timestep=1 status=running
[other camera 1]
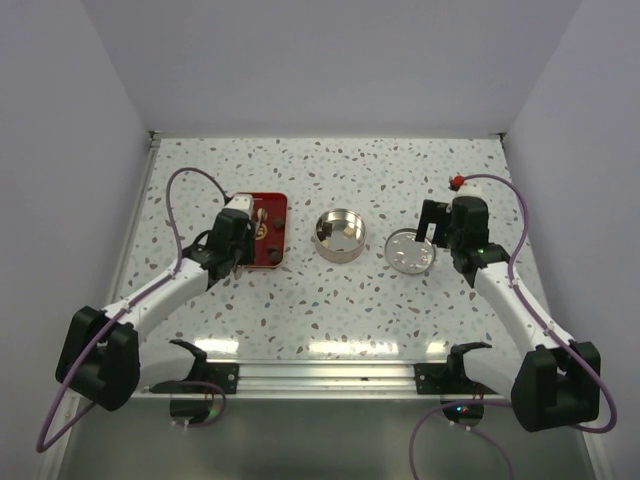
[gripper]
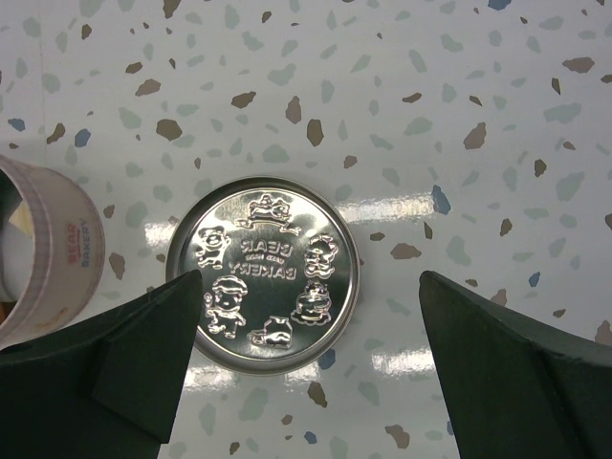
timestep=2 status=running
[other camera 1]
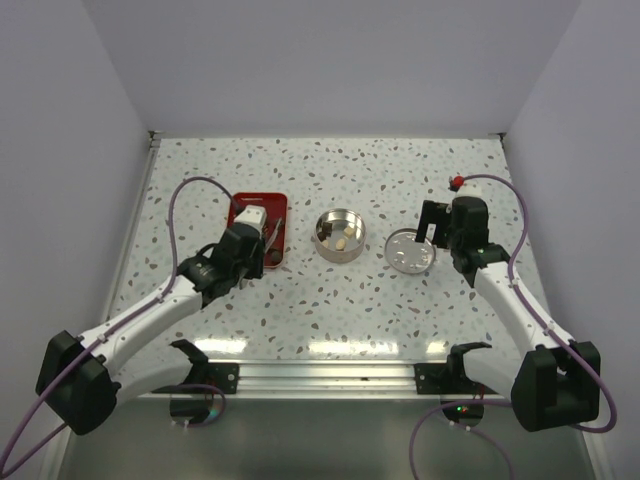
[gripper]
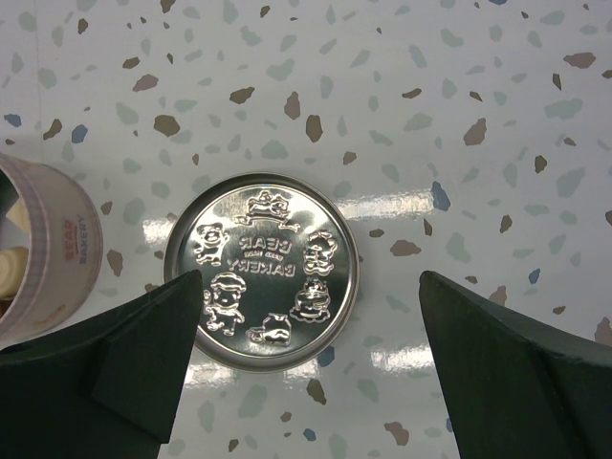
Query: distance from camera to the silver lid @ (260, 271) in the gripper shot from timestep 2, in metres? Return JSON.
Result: {"answer_m": 0.271}
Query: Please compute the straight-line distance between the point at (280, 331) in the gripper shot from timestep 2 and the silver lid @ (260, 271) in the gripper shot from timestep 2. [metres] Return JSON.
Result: {"answer_m": 0.045}
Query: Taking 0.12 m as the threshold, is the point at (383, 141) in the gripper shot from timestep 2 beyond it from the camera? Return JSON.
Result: {"answer": true}
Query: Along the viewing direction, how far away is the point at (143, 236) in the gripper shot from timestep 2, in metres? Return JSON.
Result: {"answer_m": 0.281}
